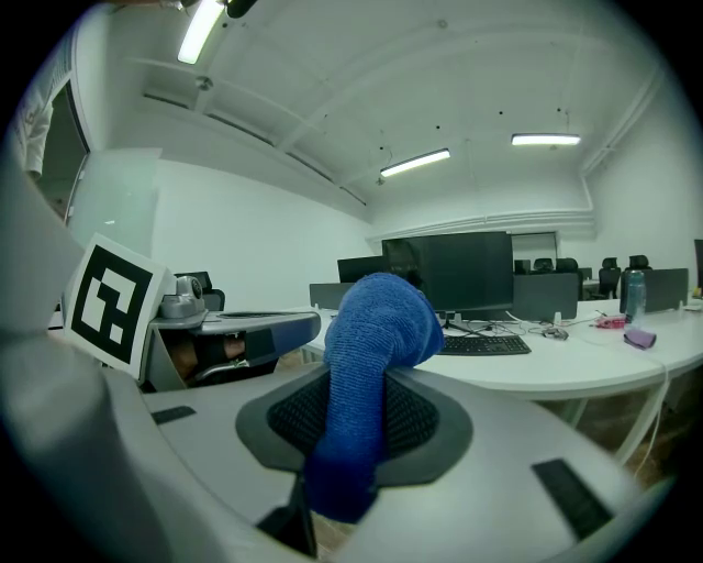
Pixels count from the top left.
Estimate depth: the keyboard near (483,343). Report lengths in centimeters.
48.9 centimeters
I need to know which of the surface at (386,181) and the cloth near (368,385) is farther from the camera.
the surface at (386,181)
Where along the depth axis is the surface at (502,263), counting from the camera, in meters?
0.591 meters
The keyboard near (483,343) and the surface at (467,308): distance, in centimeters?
20.5 centimeters
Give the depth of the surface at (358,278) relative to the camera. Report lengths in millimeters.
1443 millimeters
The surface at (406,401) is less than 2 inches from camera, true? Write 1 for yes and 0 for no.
0
